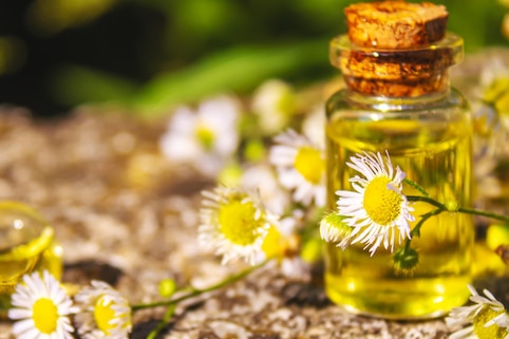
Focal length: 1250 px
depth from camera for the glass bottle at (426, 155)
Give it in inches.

7.2 in from the camera.

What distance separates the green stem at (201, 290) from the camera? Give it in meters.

About 0.194 m.

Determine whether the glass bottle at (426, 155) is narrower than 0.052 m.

yes

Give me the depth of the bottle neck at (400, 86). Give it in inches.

About 7.1 in from the camera.

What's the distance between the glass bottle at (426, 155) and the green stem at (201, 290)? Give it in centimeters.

Close to 4.0 cm.

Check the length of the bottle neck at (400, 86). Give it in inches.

around 0.6 in

